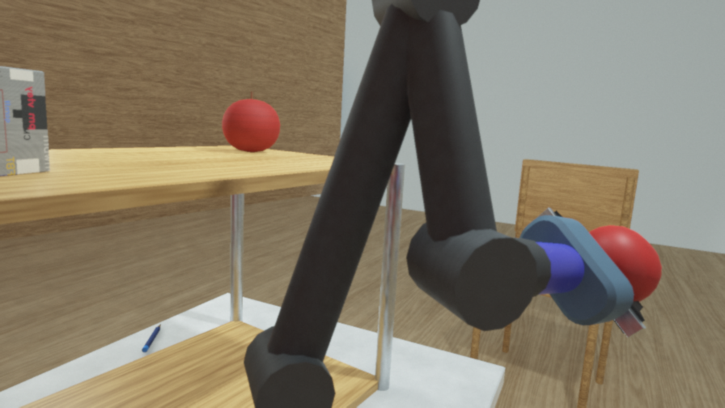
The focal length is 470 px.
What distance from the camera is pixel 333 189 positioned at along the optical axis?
33.4 cm

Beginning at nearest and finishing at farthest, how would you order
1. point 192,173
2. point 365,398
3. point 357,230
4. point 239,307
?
point 357,230
point 192,173
point 365,398
point 239,307

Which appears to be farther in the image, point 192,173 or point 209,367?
point 209,367

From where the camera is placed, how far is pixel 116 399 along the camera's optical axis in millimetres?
557

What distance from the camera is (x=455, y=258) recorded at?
0.27 m

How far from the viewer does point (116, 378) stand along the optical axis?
60.0cm

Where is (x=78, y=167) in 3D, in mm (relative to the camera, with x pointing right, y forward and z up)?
(-235, 390, 31)

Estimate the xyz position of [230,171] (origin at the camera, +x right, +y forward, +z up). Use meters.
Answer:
(-0.118, 0.419, 0.029)

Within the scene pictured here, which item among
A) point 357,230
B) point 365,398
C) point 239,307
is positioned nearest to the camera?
point 357,230

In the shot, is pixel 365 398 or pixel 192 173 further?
pixel 365 398

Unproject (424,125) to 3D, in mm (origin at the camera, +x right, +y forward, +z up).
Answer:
(40, 308, 52)

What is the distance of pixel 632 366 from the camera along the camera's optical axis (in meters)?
2.02

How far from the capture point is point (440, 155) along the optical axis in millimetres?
299

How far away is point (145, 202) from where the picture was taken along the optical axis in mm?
313

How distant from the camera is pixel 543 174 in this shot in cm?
190.6

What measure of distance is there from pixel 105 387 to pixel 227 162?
0.33m

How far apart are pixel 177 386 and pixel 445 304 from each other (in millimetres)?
445

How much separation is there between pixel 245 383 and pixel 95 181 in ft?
1.24

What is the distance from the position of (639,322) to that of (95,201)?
1.370ft

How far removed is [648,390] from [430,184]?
2.00 meters

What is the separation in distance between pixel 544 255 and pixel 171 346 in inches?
22.30

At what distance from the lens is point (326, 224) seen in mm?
333
